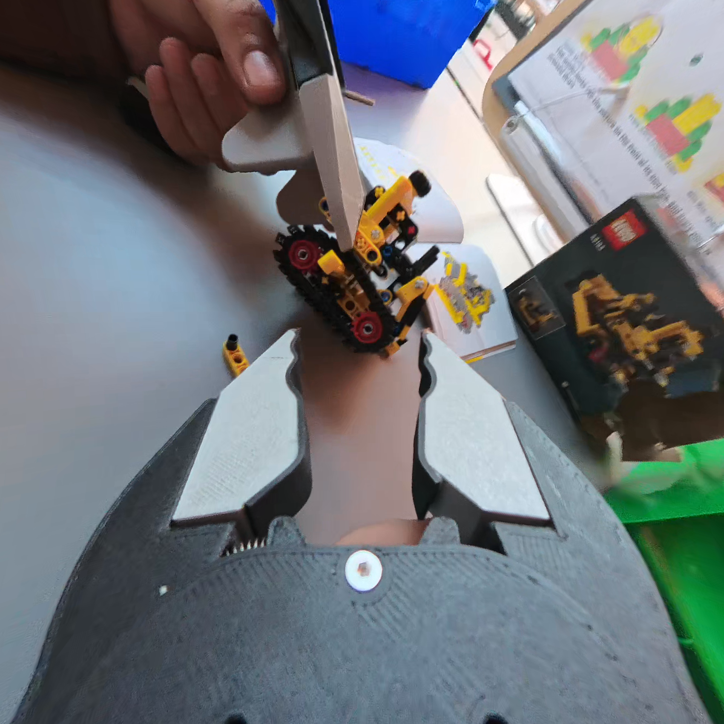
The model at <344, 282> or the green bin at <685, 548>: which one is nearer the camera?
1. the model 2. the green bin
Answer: 1
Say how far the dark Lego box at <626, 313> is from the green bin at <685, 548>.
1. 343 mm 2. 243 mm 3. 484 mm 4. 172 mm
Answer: 2
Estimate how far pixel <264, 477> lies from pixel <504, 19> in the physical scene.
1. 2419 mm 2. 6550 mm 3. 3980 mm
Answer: 1
